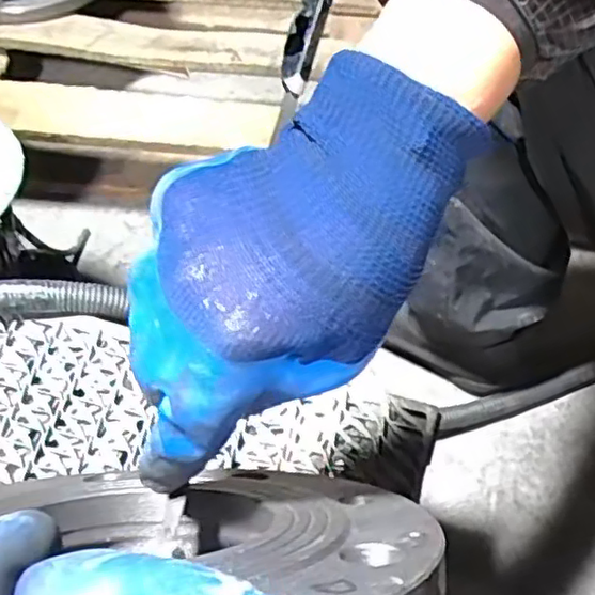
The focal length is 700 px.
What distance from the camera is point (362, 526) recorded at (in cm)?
24.8

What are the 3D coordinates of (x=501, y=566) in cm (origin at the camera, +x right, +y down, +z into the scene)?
(17.3, 22.8, 59.1)

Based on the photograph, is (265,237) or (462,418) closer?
(265,237)

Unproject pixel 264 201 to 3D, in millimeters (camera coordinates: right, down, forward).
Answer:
(-11, -32, 230)

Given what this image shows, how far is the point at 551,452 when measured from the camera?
650 mm

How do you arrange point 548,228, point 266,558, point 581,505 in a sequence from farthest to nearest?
point 581,505 → point 548,228 → point 266,558

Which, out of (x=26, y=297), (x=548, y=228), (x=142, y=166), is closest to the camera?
(x=26, y=297)

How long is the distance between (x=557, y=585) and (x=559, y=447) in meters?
0.126

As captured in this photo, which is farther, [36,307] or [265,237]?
[36,307]

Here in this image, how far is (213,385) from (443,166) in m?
0.102

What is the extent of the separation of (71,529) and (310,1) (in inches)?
9.18

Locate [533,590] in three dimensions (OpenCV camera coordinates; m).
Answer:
(0.197, 0.243, 0.580)

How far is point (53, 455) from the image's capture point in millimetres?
429

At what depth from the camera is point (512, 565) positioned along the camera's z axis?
23.33 inches

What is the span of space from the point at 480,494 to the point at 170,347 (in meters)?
0.472

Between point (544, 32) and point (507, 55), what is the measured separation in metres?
0.021

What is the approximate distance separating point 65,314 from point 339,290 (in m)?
0.311

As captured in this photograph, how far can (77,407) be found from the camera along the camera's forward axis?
449 mm

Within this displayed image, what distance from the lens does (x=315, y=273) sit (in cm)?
21.8

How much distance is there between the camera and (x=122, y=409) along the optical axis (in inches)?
17.66

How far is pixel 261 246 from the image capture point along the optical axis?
22.1cm

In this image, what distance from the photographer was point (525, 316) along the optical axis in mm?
572

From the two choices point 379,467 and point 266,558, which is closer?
point 266,558
